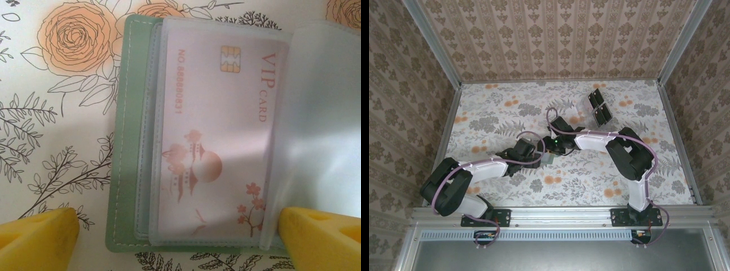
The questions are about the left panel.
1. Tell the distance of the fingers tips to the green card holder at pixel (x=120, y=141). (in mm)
That's about 43 mm.
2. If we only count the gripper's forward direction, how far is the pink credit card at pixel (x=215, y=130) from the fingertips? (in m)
0.015 m ahead.
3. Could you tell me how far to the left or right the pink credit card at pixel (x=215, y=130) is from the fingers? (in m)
0.012 m right.
